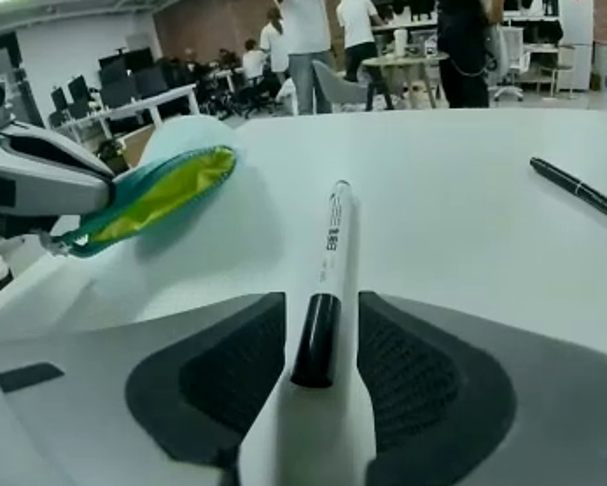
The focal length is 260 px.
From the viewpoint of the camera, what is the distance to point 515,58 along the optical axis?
1925 mm

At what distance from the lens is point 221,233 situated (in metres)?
0.210

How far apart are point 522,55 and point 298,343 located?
12.023 feet

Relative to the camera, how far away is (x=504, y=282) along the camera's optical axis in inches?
4.77

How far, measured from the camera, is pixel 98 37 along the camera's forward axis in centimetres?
335.5

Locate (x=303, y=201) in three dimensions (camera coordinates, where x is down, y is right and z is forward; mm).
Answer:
(-34, 0, 221)

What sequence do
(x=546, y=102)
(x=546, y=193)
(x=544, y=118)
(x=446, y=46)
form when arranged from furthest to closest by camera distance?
1. (x=546, y=102)
2. (x=446, y=46)
3. (x=544, y=118)
4. (x=546, y=193)

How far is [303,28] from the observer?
1.392 m

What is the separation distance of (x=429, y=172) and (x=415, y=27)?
3.783 m

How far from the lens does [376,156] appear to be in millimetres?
257

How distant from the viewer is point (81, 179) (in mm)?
144

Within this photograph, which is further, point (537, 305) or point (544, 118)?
point (544, 118)

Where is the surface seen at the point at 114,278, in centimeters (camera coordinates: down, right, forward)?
(3.4, -14.4, 18.8)

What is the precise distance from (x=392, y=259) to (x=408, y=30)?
3.907m

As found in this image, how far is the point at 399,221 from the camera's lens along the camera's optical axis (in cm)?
17.7

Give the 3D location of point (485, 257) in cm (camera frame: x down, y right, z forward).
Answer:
(1.3, 10.3, 13.6)

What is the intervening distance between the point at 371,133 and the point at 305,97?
65.53 inches

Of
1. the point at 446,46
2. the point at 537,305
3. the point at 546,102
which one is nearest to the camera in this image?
the point at 537,305

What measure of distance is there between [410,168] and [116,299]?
10.18 inches

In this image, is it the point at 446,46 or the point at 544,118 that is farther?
the point at 446,46

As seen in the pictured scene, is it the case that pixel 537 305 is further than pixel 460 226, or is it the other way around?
pixel 460 226

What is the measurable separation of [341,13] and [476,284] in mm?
3528

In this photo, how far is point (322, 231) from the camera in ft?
0.615
